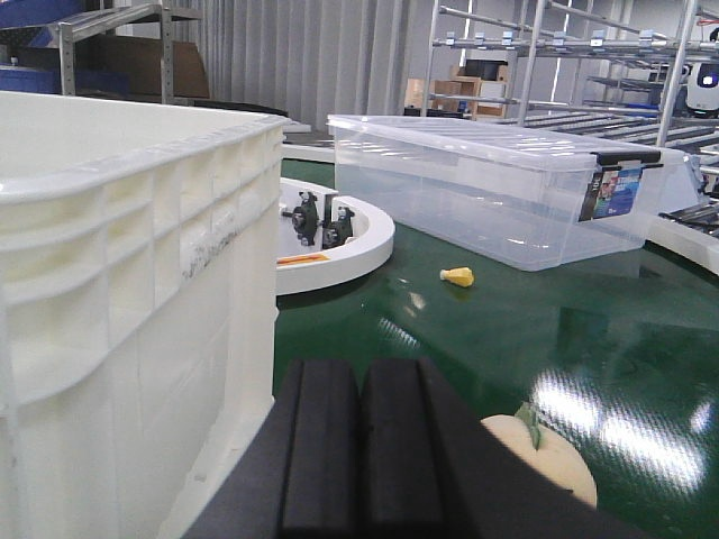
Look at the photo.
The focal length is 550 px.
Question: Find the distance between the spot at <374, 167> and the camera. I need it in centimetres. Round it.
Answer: About 106 centimetres

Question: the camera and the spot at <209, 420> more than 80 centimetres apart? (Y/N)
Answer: N

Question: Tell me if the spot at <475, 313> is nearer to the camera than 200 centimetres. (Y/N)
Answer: Y

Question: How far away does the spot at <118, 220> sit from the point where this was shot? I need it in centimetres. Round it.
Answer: About 17 centimetres

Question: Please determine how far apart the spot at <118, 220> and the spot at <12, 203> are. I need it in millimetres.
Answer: About 45 millimetres

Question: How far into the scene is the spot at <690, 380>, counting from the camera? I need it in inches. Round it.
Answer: About 22 inches

